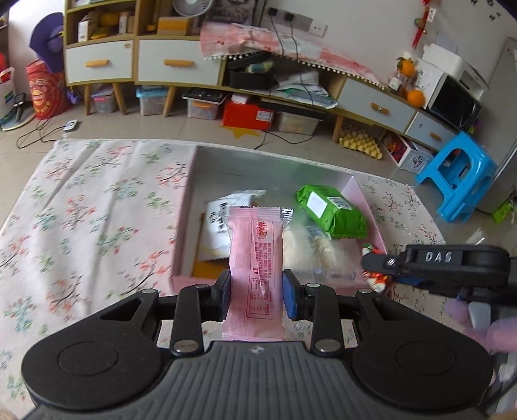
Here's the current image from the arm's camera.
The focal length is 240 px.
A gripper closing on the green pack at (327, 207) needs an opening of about 1.9 in.
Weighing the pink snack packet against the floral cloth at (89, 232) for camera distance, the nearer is the pink snack packet.
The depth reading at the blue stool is 47.7 in.
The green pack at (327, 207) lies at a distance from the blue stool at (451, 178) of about 61.4 in.
